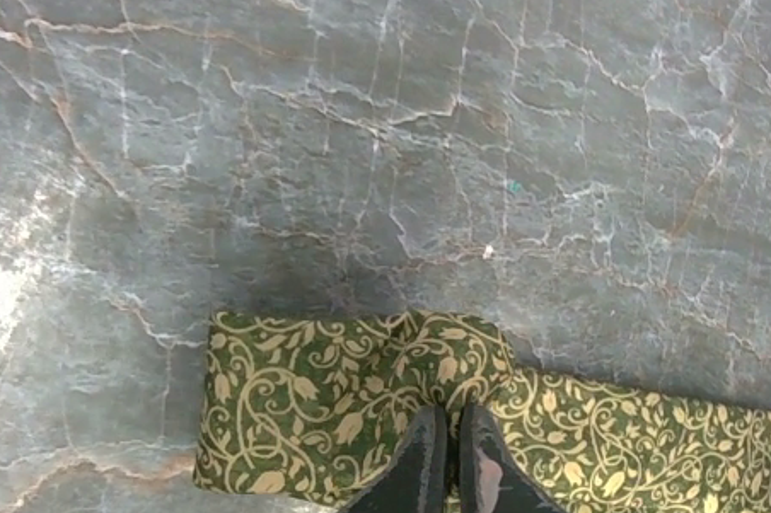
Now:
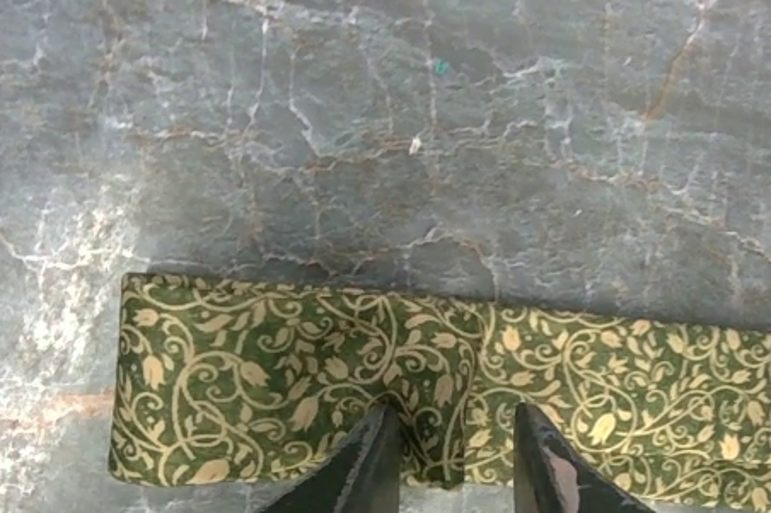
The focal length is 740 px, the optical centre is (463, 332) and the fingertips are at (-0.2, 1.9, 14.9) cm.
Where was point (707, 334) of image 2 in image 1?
[703, 408]
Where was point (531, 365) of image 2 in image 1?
[564, 426]
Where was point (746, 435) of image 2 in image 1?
[724, 495]
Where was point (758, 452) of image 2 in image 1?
[731, 509]
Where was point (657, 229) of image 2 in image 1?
[673, 328]
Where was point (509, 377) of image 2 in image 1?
[546, 435]
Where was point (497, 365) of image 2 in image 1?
[537, 424]
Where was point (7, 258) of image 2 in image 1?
[143, 335]
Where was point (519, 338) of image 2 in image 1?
[556, 401]
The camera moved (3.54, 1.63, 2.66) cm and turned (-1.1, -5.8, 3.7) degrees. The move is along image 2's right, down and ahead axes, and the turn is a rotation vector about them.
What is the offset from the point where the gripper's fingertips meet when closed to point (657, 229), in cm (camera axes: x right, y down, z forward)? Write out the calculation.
In image 1: (673, 328)
Lens distortion: small
Corrected for the turn = (673, 328) rotated by (1.1, 5.8, -3.7) degrees = (756, 297)
Disparity in x = 756 - 657 = 99 px
Pixels from centre = 756 - 463 = 293 px
Depth = (focal length · move right - pixels from centre · move ahead) / disparity = (740 · 3.54 - 293 · 2.66) / 99 = (2619.6 - 779.38) / 99 = 1840.22 / 99 = 18.6 cm
Right of the camera = (x - centre x) · depth / focal length = (657 - 463) · 18.6 / 740 = 4.9 cm
Down from the camera = (y - centre y) · depth / focal length = (229 - 332) · 18.6 / 740 = -2.6 cm
From the fingertips = (right, down, depth) - fingertips = (4.9, -2.6, 18.6) - (-0.2, 1.9, 14.9) = (5.1, -4.5, 3.7) cm
Would the fingertips close on that exact spot? no
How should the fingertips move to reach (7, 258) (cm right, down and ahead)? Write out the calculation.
In image 1: (143, 335)
Lens distortion: small
Corrected for the turn = (143, 335) rotated by (1.1, 5.8, -3.7) degrees = (229, 338)
Disparity in x = 229 - 7 = 222 px
Pixels from centre = 229 - 463 = -234 px
Depth = (focal length · move right - pixels from centre · move ahead) / disparity = (740 · 3.54 - (-234) · 2.66) / 222 = (2619.6 - (-622.44)) / 222 = 3242.04 / 222 = 14.6 cm
Right of the camera = (x - centre x) · depth / focal length = (7 - 463) · 14.6 / 740 = -9.0 cm
Down from the camera = (y - centre y) · depth / focal length = (258 - 332) · 14.6 / 740 = -1.5 cm
From the fingertips = (right, down, depth) - fingertips = (-9.0, -1.5, 14.6) - (-0.2, 1.9, 14.9) = (-8.8, -3.4, -0.3) cm
Would the fingertips close on that exact spot? no
